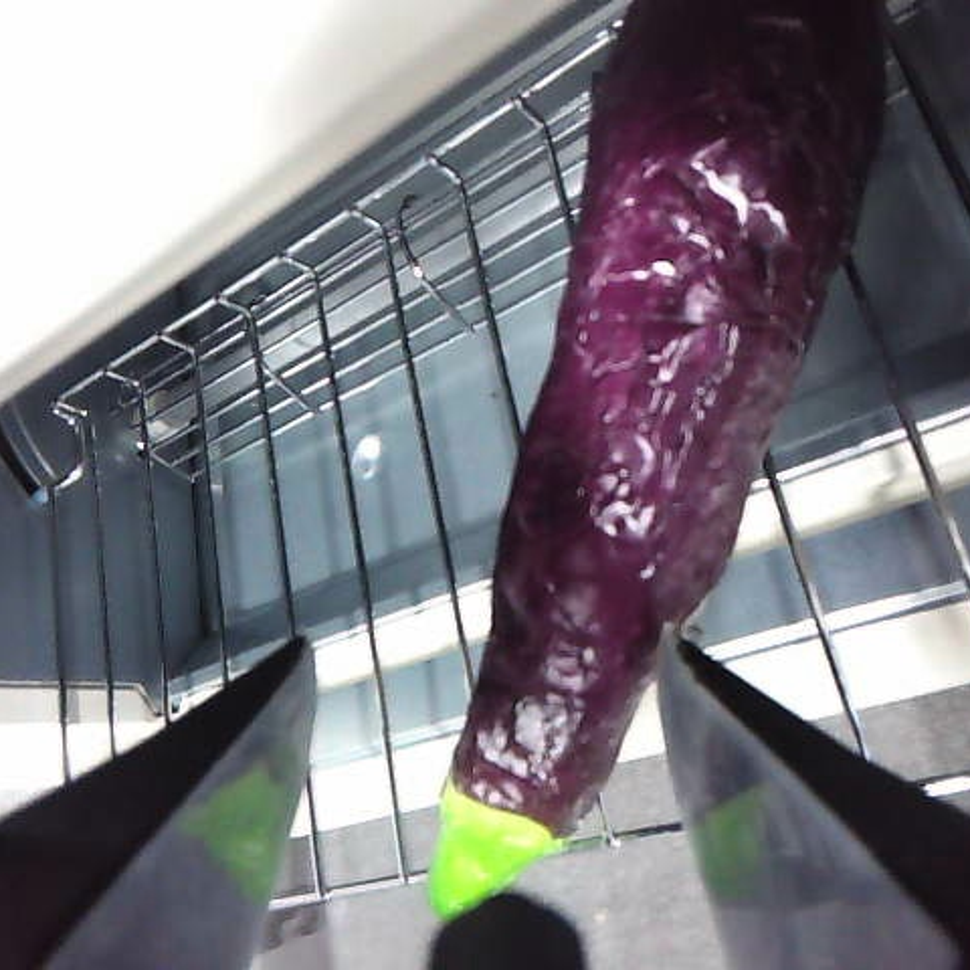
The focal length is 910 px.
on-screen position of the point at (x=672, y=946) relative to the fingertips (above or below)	Below.
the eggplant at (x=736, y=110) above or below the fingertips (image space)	Above.
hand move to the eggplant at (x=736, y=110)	Right by 3.2 centimeters, up by 7.5 centimeters and forward by 1.6 centimeters.
